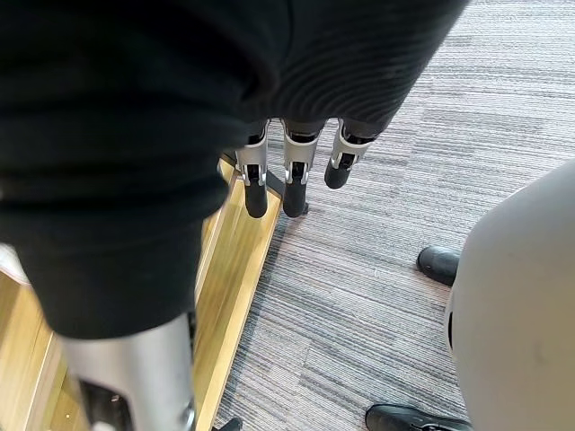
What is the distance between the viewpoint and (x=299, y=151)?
0.435 ft

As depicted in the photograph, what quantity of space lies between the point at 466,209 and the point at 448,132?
0.530ft

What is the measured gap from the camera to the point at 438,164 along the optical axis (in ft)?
1.792

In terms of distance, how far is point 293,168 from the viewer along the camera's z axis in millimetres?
151

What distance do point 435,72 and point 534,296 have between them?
60.4cm

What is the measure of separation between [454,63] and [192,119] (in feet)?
2.353

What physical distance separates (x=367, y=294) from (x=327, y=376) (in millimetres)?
191

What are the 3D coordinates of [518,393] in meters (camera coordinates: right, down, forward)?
(0.125, 0.088, 0.139)

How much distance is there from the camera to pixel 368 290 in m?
0.563

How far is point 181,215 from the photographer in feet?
0.166

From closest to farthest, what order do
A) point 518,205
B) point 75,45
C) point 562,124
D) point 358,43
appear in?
point 75,45 < point 358,43 < point 518,205 < point 562,124

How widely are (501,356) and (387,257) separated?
0.420 metres

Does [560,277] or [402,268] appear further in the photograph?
[402,268]

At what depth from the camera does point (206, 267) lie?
1.414ft

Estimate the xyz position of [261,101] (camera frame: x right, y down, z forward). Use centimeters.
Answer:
(-0.4, -2.9, 6.3)

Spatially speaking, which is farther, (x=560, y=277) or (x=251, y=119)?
(x=560, y=277)

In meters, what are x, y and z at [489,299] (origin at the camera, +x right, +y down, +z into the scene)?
(0.125, 0.044, 0.161)

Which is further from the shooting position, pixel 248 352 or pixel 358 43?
pixel 248 352

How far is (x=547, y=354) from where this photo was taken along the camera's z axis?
0.418ft

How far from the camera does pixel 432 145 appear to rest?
0.556 metres

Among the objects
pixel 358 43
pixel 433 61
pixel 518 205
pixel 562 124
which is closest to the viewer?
pixel 358 43

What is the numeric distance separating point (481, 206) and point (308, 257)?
1.145ft

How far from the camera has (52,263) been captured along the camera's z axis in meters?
0.044
